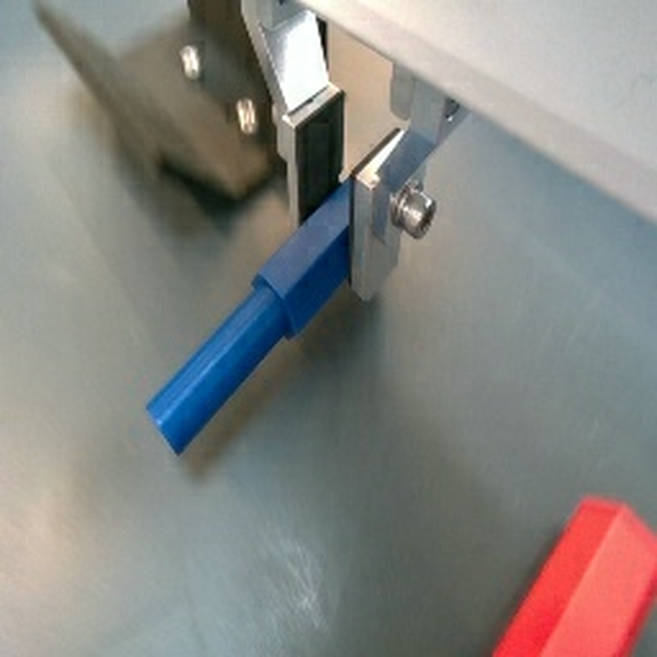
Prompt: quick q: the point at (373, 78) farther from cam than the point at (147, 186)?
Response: yes

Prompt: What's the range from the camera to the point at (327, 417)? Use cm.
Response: 14.1

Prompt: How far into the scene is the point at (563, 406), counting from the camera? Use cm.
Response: 14.1

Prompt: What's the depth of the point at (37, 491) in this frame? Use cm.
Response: 13.3

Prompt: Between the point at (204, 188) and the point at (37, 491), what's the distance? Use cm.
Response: 11.5

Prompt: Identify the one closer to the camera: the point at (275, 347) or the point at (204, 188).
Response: point at (275, 347)

